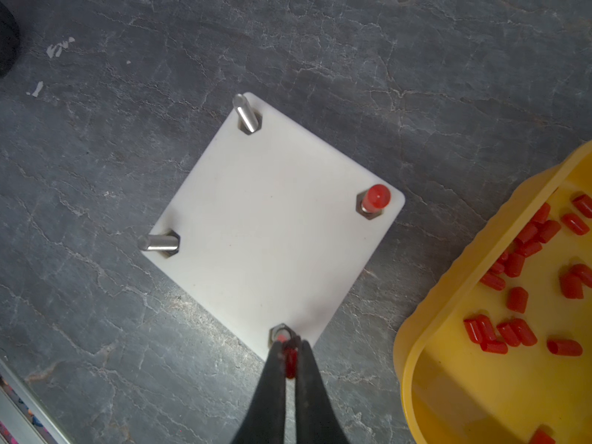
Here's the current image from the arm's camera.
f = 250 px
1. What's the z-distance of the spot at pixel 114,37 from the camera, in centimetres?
28.1 cm
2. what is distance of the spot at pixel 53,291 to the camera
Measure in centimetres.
25.8 cm
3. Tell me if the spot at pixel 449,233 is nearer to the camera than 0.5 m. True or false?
true
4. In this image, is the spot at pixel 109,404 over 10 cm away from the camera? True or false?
true
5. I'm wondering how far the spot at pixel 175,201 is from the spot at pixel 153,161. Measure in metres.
0.159 m
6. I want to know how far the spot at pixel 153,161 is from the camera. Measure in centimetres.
26.2 cm
